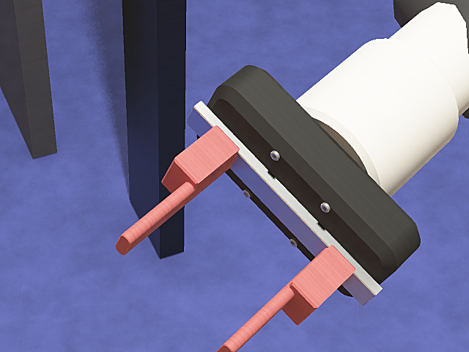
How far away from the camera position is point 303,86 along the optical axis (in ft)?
6.530

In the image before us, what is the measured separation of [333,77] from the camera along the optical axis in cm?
56.8

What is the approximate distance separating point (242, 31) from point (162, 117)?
2.102ft

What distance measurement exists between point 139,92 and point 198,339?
357mm

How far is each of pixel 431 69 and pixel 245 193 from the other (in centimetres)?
11.3

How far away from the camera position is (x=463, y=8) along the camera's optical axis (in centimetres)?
60.1

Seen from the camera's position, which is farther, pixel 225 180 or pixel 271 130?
pixel 225 180

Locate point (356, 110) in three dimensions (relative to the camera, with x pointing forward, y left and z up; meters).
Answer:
(0.544, -0.059, 0.032)

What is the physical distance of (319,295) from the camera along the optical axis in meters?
0.519

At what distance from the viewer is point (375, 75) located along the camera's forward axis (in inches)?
22.04

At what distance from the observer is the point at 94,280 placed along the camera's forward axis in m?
1.661

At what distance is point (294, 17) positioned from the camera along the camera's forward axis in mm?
2129

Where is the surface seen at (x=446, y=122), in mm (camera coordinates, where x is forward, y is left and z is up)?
(572, -107, 27)

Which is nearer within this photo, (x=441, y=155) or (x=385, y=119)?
(x=385, y=119)

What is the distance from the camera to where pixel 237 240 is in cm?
172.8

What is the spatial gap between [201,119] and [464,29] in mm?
152

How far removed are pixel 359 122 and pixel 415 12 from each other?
119 mm

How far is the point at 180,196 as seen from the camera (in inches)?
20.64

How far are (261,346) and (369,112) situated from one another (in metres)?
1.078

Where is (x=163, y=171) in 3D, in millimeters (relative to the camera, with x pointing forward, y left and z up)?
(1564, 98, 7)
